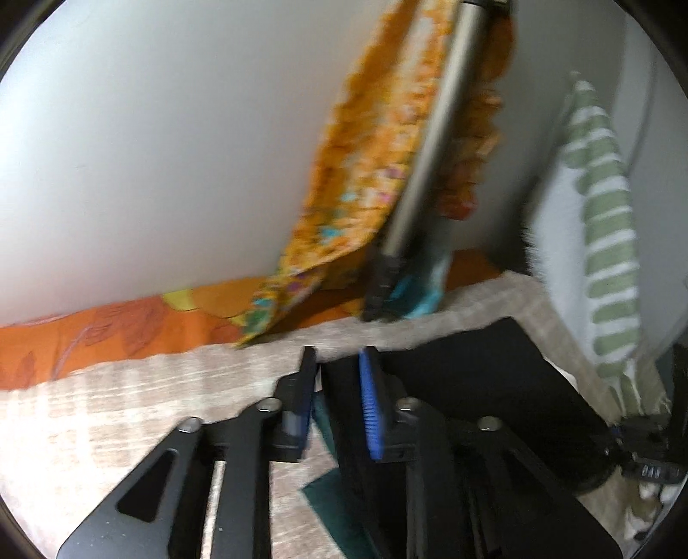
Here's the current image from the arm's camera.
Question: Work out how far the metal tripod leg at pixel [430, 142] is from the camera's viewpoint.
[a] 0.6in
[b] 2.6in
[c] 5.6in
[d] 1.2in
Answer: [c]

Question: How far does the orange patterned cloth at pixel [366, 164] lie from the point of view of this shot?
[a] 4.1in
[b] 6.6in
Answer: [b]

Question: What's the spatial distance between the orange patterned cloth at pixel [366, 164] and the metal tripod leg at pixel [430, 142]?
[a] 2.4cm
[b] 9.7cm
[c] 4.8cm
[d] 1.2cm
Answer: [c]

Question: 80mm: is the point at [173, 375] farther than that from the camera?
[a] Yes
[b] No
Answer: [a]

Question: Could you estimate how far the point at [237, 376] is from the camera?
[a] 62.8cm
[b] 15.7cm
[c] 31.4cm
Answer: [b]

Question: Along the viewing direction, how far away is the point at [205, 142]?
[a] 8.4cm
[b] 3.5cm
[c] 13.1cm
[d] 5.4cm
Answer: [c]

